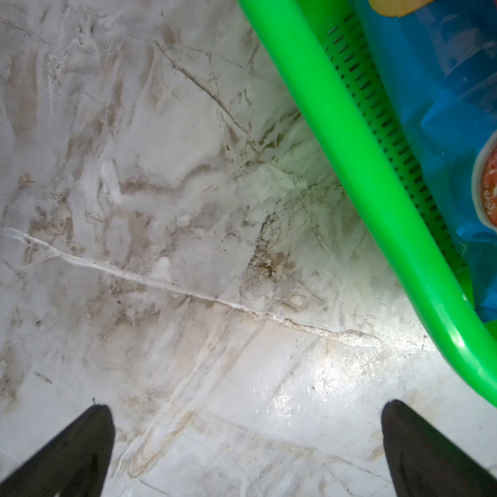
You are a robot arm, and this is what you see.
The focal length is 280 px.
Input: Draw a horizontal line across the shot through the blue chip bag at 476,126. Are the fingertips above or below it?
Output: below
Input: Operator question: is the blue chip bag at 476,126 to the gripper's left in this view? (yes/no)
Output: no
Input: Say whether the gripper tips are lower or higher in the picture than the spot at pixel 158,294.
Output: lower
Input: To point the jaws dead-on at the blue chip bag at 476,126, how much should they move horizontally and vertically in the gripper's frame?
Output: right by 9.6 centimetres / up by 8.1 centimetres
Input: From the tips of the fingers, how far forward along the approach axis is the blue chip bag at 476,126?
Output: 6.5 centimetres
